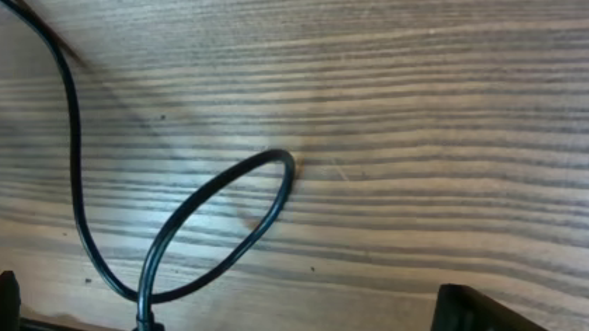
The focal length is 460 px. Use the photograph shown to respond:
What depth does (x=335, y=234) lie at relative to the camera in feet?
0.862

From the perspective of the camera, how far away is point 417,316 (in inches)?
10.85

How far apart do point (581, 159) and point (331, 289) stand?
14.5 centimetres

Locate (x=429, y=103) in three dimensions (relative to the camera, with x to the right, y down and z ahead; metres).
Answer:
(0.060, -0.029, 0.215)

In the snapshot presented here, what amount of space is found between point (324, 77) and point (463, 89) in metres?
0.061

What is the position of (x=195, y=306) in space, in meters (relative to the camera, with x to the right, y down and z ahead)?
(-0.071, 0.100, 0.323)

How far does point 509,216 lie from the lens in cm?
23.2

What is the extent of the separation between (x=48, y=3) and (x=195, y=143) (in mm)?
116

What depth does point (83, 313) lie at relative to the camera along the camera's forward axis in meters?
0.366

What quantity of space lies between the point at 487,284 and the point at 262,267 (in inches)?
4.88

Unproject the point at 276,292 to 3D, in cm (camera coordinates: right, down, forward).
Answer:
(-1.2, 8.1, 29.6)

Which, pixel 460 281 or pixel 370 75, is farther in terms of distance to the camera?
pixel 460 281

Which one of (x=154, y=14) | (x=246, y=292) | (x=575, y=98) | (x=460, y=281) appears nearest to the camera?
(x=575, y=98)

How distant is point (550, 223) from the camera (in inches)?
9.02

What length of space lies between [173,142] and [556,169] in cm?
19.1

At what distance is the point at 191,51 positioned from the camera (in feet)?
0.756

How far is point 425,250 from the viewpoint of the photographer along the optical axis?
0.253m

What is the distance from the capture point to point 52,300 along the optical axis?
0.371 m

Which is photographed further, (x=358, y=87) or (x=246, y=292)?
(x=246, y=292)

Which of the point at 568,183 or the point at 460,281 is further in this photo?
the point at 460,281

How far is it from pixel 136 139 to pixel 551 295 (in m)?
0.236

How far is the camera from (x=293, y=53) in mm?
219

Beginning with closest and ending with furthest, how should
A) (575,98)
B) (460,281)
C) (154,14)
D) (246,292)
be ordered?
(575,98) < (154,14) < (460,281) < (246,292)
